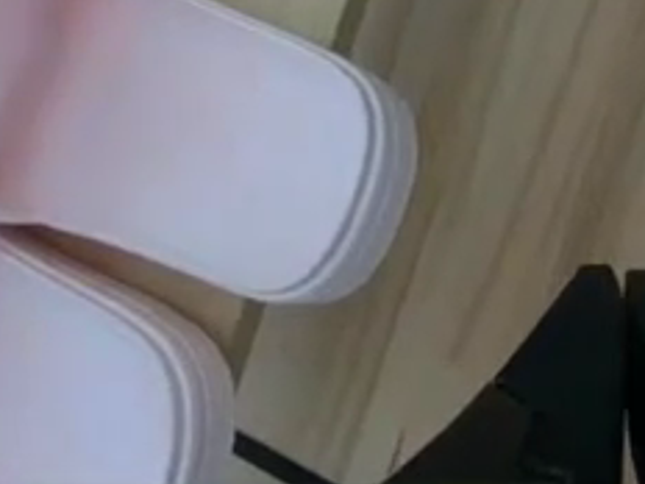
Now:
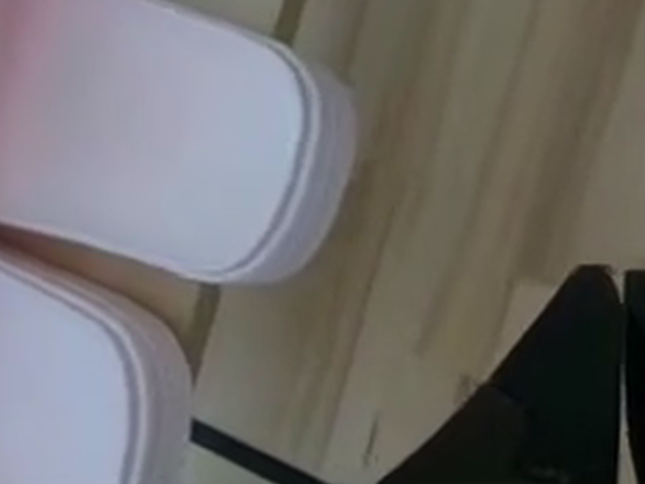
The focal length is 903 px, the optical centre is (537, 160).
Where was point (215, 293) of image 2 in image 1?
[259, 307]
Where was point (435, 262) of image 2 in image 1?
[471, 274]
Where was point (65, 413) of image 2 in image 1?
[106, 424]
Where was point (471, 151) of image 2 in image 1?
[513, 163]
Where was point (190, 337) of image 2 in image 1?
[232, 350]
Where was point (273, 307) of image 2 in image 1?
[303, 310]
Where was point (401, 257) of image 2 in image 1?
[437, 266]
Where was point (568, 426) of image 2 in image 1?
on the gripper
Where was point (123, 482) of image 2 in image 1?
out of view
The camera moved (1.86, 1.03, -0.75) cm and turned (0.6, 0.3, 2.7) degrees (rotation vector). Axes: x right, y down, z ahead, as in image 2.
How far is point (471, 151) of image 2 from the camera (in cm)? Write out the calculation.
Match in image 1: (513, 163)
Lens distortion: small
Corrected for the turn = (513, 163) rotated by (-0.6, -0.3, -2.7) degrees = (509, 174)
Disparity in x = 509 - 471 = 38 px
Pixels from centre = 509 - 537 = -28 px
Depth = (focal length * move right - pixels from centre * move ahead) / disparity = (903 * 1.86 - (-28) * (-0.75)) / 38 = (1679.58 - 21) / 38 = 1658.58 / 38 = 43.6 cm
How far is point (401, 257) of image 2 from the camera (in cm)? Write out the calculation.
Match in image 1: (437, 266)
Lens distortion: small
Corrected for the turn = (437, 266) rotated by (-0.6, -0.3, -2.7) degrees = (437, 280)
Disparity in x = 437 - 401 = 36 px
Pixels from centre = 437 - 537 = -100 px
Depth = (focal length * move right - pixels from centre * move ahead) / disparity = (903 * 1.86 - (-100) * (-0.75)) / 36 = (1679.58 - 75) / 36 = 1604.58 / 36 = 44.6 cm
